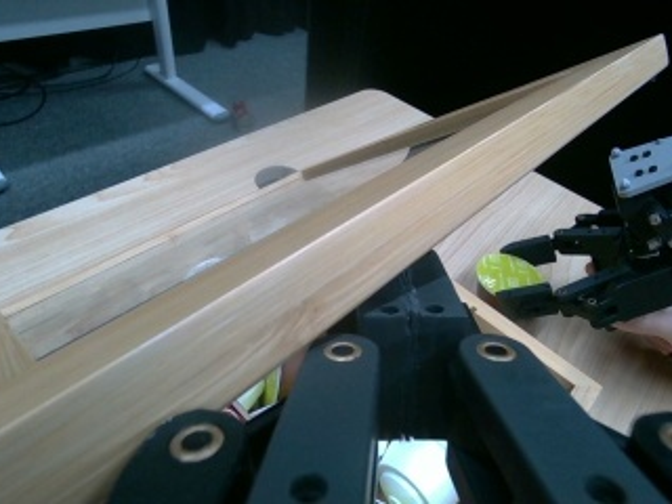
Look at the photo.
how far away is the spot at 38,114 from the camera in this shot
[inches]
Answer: 65.2
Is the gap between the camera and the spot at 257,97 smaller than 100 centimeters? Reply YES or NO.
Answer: NO
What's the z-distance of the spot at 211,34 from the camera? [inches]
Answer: 87.1
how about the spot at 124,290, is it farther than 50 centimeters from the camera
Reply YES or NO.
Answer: NO
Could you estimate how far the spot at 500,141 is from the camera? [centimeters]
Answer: 11.7
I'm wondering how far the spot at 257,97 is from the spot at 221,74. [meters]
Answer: 0.246
